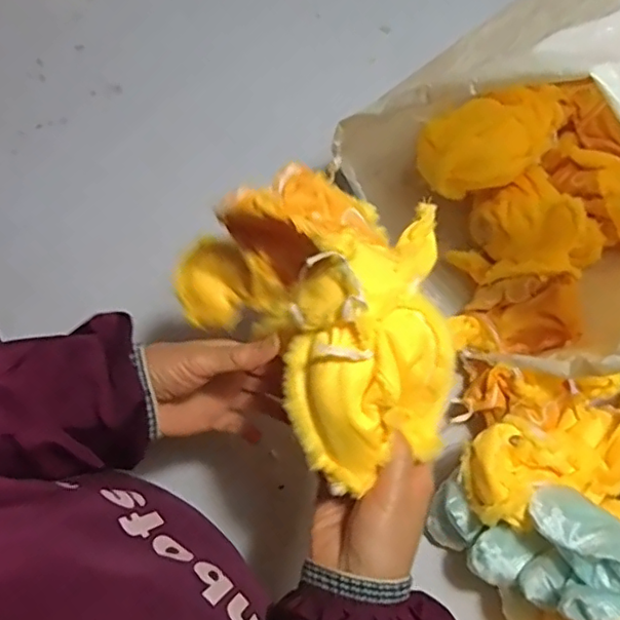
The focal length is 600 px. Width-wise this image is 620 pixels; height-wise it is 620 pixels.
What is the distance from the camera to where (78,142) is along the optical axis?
2.492 ft

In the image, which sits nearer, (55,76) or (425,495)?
(425,495)

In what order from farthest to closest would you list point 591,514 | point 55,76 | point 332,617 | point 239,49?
point 239,49 > point 55,76 > point 591,514 > point 332,617

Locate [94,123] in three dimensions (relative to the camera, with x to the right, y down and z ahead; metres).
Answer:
(-0.272, -0.236, 0.760)

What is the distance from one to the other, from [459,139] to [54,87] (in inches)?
19.56

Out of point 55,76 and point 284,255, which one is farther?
point 55,76

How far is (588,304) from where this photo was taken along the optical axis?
0.728 m

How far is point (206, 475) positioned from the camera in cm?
63.2

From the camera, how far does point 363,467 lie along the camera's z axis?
14.82 inches

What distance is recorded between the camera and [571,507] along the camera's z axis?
1.672 ft

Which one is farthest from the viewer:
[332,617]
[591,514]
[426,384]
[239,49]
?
[239,49]

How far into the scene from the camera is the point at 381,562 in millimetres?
357

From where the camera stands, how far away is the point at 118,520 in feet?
1.084

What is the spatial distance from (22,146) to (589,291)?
0.710 metres

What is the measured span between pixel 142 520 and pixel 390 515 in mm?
148

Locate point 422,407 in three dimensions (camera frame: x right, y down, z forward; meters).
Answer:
(0.074, 0.064, 0.394)

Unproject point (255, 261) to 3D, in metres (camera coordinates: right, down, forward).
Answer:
(-0.038, -0.034, 0.414)

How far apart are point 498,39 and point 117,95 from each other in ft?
1.552

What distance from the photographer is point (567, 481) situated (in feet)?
1.824

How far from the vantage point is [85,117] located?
0.753 meters

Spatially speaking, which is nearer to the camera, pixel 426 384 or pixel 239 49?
pixel 426 384

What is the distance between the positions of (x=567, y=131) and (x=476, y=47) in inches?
9.32

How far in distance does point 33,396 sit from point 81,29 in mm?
579
